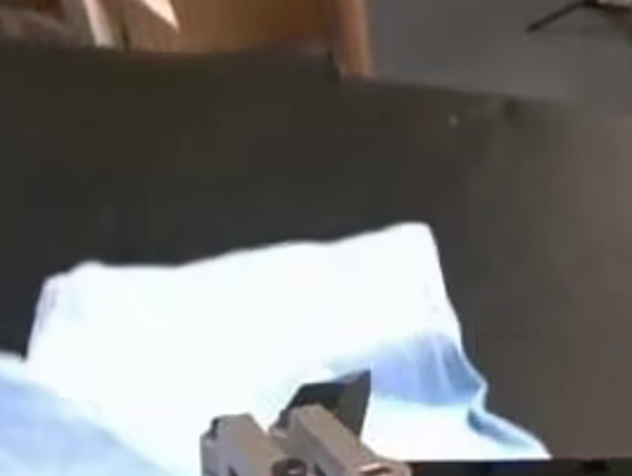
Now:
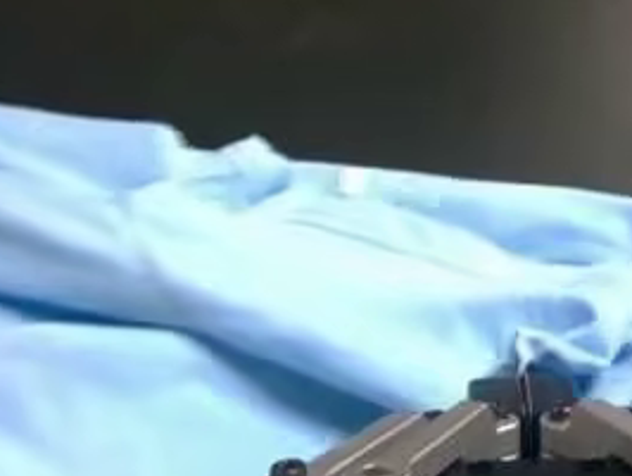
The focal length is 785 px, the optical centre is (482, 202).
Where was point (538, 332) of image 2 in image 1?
out of view
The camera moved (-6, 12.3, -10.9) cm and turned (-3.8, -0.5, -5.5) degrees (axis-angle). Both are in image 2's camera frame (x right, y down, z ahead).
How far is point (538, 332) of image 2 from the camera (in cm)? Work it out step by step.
Same point in image 1: out of view, so can't triangulate
Depth ≈ 25.8 cm
